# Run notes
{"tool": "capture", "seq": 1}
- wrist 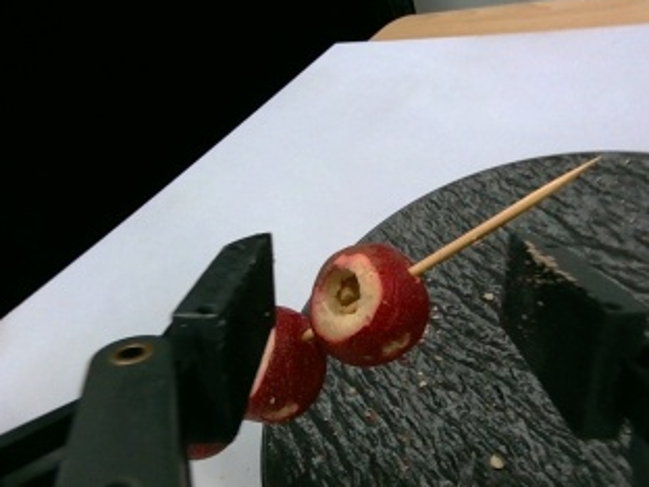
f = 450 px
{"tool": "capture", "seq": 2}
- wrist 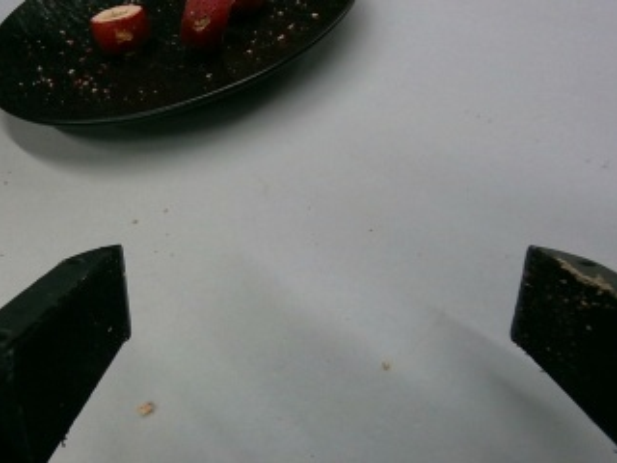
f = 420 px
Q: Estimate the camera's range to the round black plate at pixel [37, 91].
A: 190 millimeters
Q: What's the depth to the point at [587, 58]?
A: 182 millimeters
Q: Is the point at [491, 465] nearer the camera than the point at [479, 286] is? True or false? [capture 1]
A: true
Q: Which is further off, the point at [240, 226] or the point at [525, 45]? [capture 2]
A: the point at [525, 45]
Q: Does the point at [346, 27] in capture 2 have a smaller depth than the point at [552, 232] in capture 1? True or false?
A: false
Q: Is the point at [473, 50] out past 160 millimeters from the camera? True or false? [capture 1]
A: true
